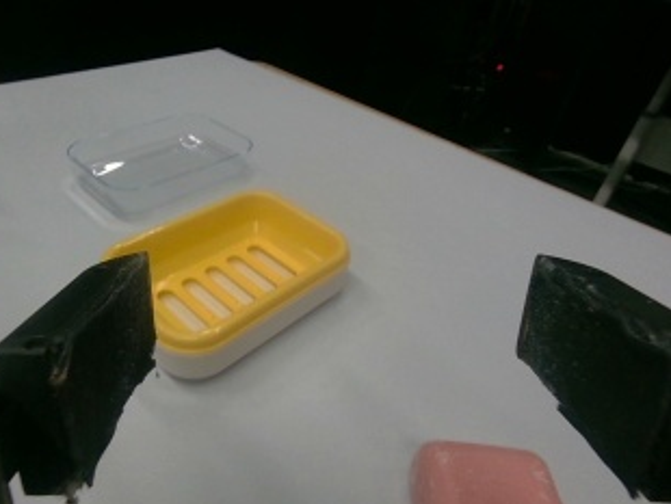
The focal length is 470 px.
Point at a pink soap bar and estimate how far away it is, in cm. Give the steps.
Location: (477, 481)
Opposite edges: (412, 480), (550, 480)
Size in pixels = 550 - 412 = 138 px
Real size ≈ 5.3 cm
Distance from the camera = focal length × real size / size in pixels = 470 × 5.3 / 138 = 18.1 cm
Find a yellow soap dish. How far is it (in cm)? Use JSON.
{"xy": [250, 260], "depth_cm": 30.3}
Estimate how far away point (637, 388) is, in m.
0.066
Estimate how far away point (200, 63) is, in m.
0.649
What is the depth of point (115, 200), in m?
0.365
